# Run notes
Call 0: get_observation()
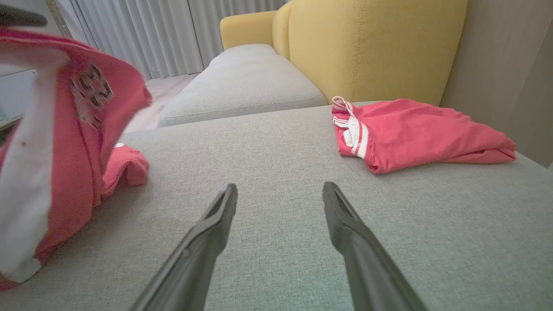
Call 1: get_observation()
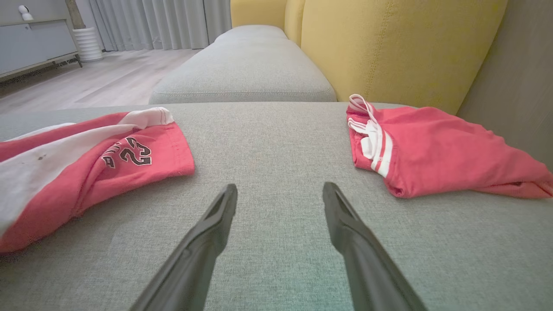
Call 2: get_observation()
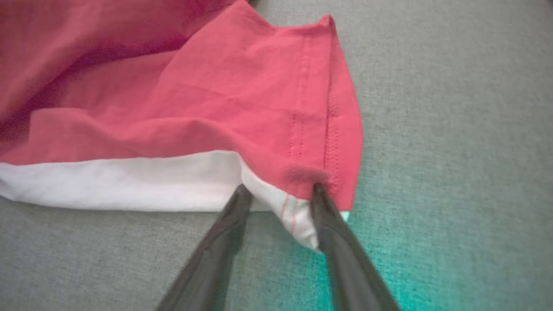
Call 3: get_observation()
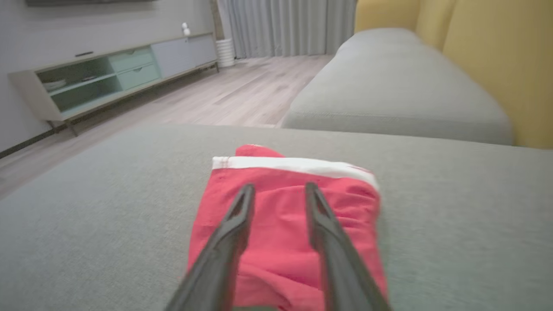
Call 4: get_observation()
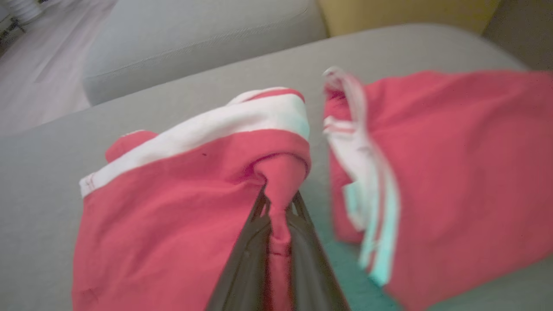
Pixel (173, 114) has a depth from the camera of 0.232 m.
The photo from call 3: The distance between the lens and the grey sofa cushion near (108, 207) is 0.279 m.
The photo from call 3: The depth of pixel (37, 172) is 1.249 m.
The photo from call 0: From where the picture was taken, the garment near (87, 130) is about 0.188 m away.
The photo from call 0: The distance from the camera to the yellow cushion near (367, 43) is 0.529 m.
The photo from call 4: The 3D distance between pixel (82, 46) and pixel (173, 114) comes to 2.051 m.
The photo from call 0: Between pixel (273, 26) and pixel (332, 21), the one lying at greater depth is pixel (273, 26).
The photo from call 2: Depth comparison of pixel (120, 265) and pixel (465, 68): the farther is pixel (465, 68).
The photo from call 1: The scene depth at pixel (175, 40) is 3.312 m.
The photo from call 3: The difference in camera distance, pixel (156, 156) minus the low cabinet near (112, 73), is -1.468 m.
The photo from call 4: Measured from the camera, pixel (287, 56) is 0.252 m away.
